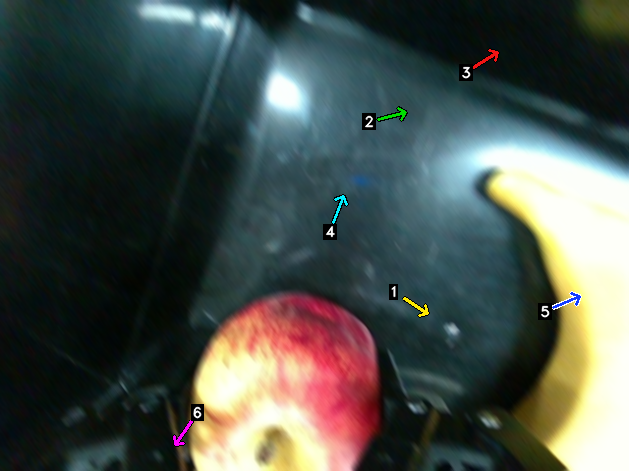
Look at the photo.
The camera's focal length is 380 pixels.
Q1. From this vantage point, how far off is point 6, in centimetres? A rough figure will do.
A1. 9

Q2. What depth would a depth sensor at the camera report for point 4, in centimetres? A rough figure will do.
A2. 17

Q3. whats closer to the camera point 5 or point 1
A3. point 5

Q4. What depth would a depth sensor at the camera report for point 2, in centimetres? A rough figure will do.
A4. 16

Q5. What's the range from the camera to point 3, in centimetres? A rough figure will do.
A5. 14

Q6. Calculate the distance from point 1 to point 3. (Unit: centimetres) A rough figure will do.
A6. 11

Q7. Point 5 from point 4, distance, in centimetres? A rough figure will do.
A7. 10

